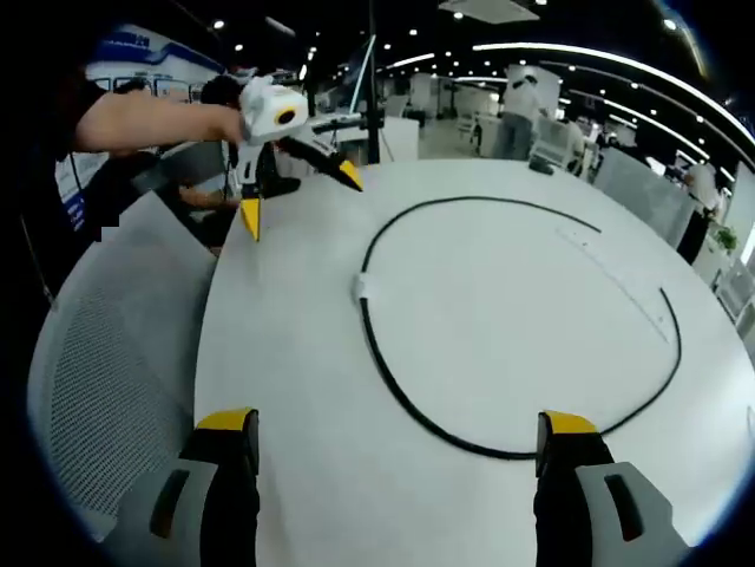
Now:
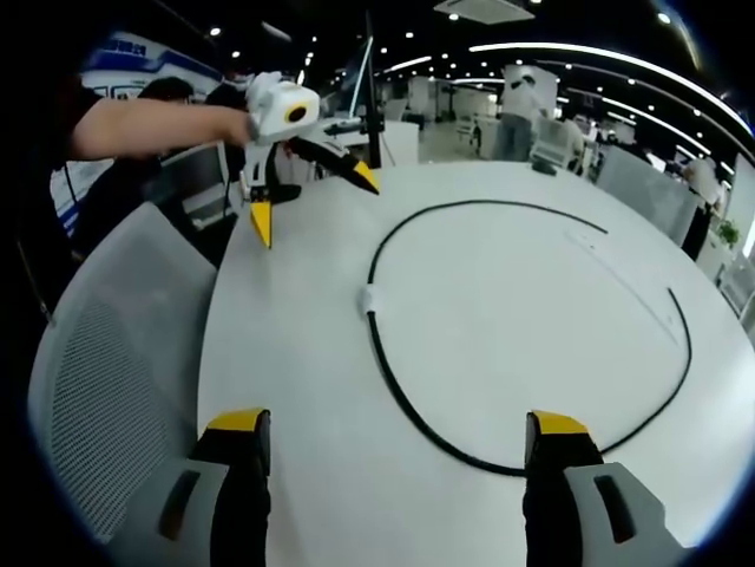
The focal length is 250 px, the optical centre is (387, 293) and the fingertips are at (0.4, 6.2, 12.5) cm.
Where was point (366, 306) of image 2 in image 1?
[359, 293]
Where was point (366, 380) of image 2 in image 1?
[358, 368]
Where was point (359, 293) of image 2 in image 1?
[352, 281]
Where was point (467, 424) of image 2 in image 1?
[461, 411]
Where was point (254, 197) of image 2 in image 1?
[245, 194]
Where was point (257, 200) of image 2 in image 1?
[248, 197]
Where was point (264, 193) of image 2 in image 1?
[255, 190]
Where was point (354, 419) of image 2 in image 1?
[346, 405]
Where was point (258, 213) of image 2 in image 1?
[248, 209]
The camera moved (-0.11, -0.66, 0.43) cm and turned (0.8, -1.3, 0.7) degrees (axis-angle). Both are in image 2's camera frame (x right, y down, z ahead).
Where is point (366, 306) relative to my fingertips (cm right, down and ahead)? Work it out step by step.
In image 1: (359, 293)
Lens distortion: small
Without the rotation = (359, 293) rotated by (-0.8, 1.3, -0.7) degrees = (365, 297)
Disparity in y = 297 - 306 = -9 px, too small to triangulate
Estimated depth ≈ 25.2 cm
Right of the camera = (x - centre x) × depth / focal length = (366 - 387) × 25.2 / 250 = -2.1 cm
Down from the camera = (y - centre y) × depth / focal length = (306 - 293) × 25.2 / 250 = 1.3 cm
Offset = (right, down, depth) - fingertips = (-2.1, 1.3, 25.2) - (0.4, 6.2, 12.5) = (-2.5, -4.9, 12.7) cm
Between the fingers? no
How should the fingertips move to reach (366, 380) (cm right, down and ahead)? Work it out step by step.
In image 1: (358, 368)
Lens distortion: small
Without the rotation = (358, 368) rotated by (-0.8, 1.3, -0.7) degrees = (365, 372)
Disparity in y = 372 - 380 = -8 px, too small to triangulate
Estimated depth ≈ 19.3 cm
Right of the camera ≈ -1.8 cm
Down from the camera ≈ 7.1 cm
Offset = (right, down, depth) - fingertips = (-1.8, 7.1, 19.3) - (0.4, 6.2, 12.5) = (-2.2, 0.9, 6.8) cm
Between the fingers? no
